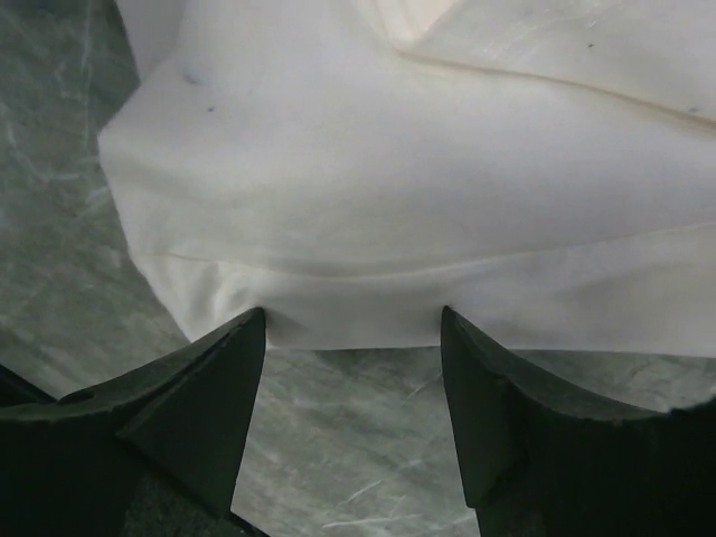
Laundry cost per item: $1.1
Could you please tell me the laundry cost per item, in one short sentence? The laundry cost per item is $1.1.
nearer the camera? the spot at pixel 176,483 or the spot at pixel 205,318 the spot at pixel 176,483
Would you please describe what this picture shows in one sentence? A piece of cream-white fabric lies on a grey-green, marble-patterned surface, with two dark gripper fingers near its hemmed edge.
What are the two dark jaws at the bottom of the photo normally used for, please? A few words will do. Gripping and holding objects
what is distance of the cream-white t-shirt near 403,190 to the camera 0.125 m
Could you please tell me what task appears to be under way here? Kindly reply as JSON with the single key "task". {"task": "handling or folding a piece of fabric"}
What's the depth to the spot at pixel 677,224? 0.115 m
